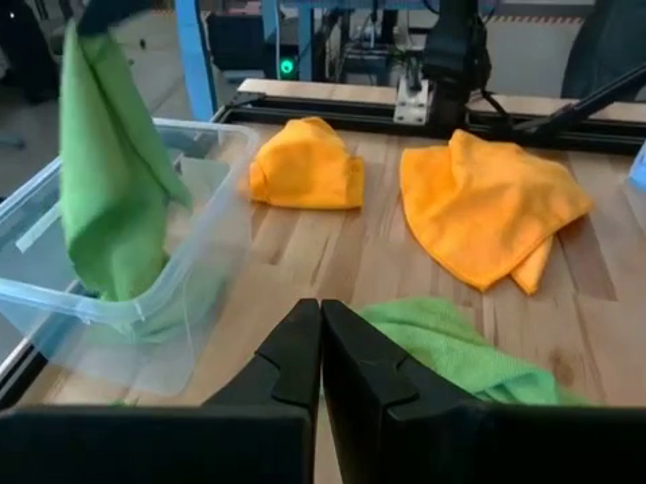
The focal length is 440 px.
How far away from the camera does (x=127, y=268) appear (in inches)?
12.18

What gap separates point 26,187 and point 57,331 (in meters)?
0.13

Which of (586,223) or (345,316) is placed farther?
(586,223)

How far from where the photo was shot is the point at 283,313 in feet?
1.49

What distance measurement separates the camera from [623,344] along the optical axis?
0.43 m

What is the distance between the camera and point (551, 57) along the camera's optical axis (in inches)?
127.28

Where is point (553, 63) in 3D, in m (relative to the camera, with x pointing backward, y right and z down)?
(-3.139, 1.577, -1.226)

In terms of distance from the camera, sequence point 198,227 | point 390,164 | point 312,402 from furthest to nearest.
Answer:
point 390,164, point 198,227, point 312,402

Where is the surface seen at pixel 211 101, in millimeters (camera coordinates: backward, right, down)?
(-1807, -470, -594)

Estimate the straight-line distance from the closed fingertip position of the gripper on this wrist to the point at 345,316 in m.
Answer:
0.02

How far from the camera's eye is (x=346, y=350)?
0.08m

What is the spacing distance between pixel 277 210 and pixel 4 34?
320.7 cm

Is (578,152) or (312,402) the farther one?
(578,152)

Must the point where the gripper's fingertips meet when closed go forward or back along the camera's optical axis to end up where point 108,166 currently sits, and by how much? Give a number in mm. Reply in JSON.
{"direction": "forward", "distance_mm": 168}

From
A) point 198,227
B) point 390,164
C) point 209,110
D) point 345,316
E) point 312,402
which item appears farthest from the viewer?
point 209,110

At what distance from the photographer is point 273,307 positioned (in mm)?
459

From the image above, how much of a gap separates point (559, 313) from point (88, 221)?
17.38 inches

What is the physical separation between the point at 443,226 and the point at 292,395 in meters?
0.49

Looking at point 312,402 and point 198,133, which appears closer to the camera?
point 312,402

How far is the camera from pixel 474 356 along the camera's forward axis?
0.37 meters

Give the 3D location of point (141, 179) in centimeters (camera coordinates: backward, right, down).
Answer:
(-31.5, -13.6, -4.7)

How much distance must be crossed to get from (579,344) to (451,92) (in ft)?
1.35

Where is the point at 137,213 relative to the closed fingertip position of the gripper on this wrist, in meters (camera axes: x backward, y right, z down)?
(-0.203, -0.138, -0.042)

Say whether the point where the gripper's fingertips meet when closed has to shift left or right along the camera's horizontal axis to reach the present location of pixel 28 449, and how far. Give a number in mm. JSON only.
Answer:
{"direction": "left", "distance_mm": 23}

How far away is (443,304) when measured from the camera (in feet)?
1.42

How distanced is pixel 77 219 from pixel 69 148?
0.05m

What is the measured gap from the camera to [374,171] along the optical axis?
2.140 ft
